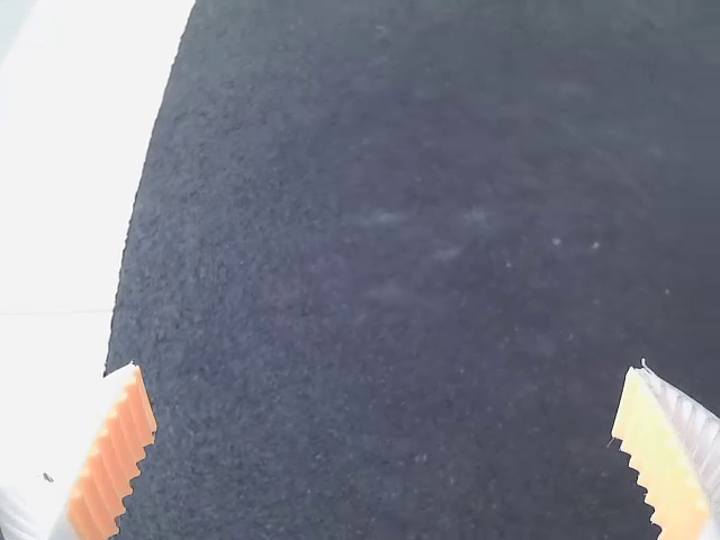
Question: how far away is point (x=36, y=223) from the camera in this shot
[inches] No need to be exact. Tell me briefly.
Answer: Point (x=36, y=223) is at a depth of 17 inches.

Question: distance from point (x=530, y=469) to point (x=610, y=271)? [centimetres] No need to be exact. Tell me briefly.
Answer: Point (x=610, y=271) lies at a distance from point (x=530, y=469) of about 13 centimetres.

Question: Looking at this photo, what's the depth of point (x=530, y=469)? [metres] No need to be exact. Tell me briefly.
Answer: Seen from the camera, point (x=530, y=469) lies at a depth of 0.32 metres.

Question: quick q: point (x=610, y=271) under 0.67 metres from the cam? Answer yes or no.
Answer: yes

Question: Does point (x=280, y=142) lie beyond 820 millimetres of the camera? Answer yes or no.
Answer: no

